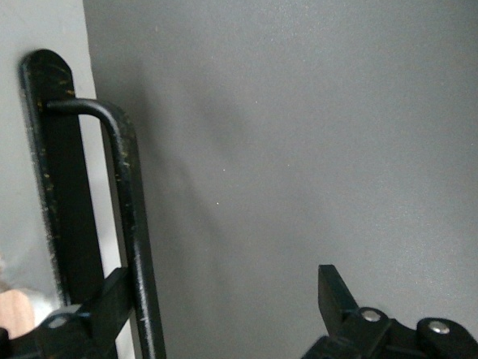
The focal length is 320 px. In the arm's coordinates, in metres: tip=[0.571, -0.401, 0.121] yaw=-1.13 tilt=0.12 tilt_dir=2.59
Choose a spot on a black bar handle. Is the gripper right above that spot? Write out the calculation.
Black bar handle: at (127, 213)
Spot straight below the gripper: (250, 212)
Gap right in the image ≈ -0.039 m
Gap up in the image ≈ 0.046 m
Image right, in the arm's axes = (cos(yaw), sin(yaw)) = (cos(-1.13), sin(-1.13)) = (0.427, -0.904)
Image up, in the arm's axes = (-sin(yaw), cos(yaw)) = (0.904, 0.427)
Move = gap right · image right + gap up · image up = -0.039 · (0.427, -0.904) + 0.046 · (0.904, 0.427) = (0.025, 0.055) m
Goal = tip + move = (0.571, -0.401) + (0.025, 0.055) = (0.596, -0.346) m
Length of the move = √(0.025² + 0.055²) = 0.060 m
Lined up (within 0.02 m)? 0.060 ≥ 0.02, so no
